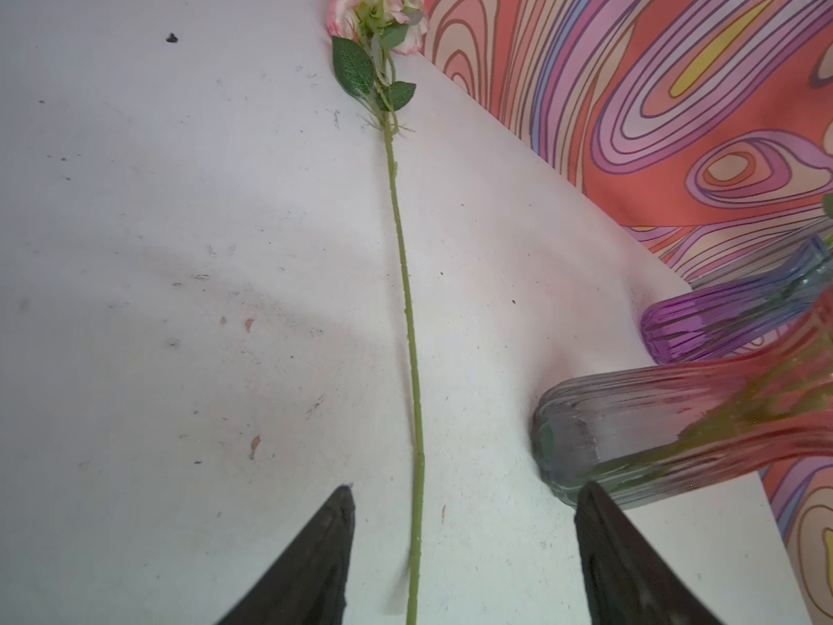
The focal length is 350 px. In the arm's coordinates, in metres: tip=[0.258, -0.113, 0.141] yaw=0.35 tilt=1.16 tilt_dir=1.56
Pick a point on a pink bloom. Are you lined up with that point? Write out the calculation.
Pink bloom: pixel (343, 22)
Going straight down, the gripper lands at: (300, 528)
Gap right in the image ≈ -0.061 m (measured in the arm's xy plane; from this camera angle, the point appears right of the landing spot)
Gap up in the image ≈ 0.383 m
Image right, in the arm's axes = (cos(yaw), sin(yaw)) = (cos(0.35), sin(0.35)) = (0.939, 0.343)
Image up, in the arm's axes = (-sin(yaw), cos(yaw)) = (-0.343, 0.939)
Move = gap right * image right + gap up * image up = -0.061 * (0.939, 0.343) + 0.383 * (-0.343, 0.939) = (-0.189, 0.339) m
Target = tip + move = (0.258, -0.113) + (-0.189, 0.339) = (0.069, 0.226) m
Distance to move = sqrt((-0.189)^2 + 0.339^2) = 0.388 m
Lined up (within 0.02 m)? 0.388 >= 0.02, so no
